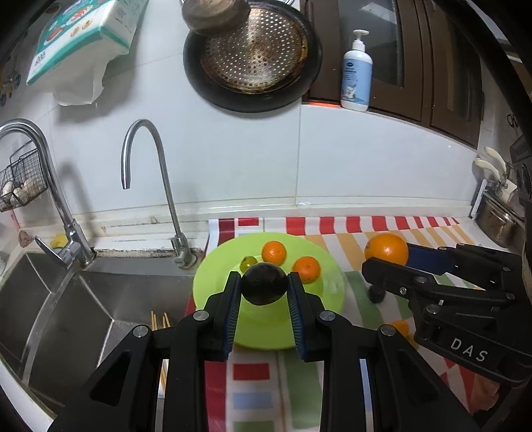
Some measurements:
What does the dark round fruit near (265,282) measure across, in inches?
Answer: Around 1.0 inches
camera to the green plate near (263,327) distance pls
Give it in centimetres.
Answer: Around 22.8 centimetres
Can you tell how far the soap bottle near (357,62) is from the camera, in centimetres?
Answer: Around 26.3 centimetres
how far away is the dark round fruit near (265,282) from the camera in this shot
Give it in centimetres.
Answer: Around 10.9 centimetres
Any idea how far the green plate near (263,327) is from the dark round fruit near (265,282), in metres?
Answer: Around 0.152 metres
